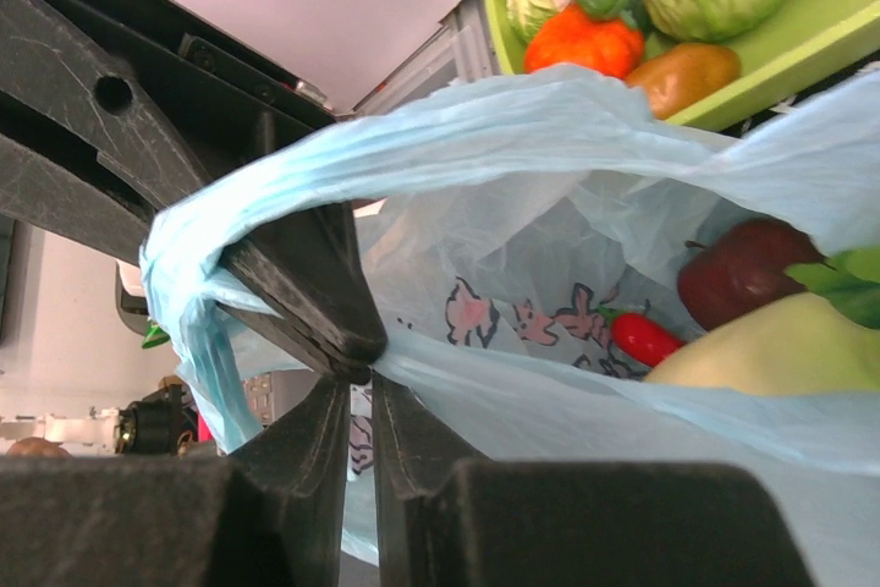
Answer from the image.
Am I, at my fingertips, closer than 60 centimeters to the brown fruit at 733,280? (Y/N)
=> Y
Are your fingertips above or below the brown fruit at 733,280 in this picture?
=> below
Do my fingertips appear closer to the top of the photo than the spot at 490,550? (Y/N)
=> Y
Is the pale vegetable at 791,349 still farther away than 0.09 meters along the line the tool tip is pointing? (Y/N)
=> N
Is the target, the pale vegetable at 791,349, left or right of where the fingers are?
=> right
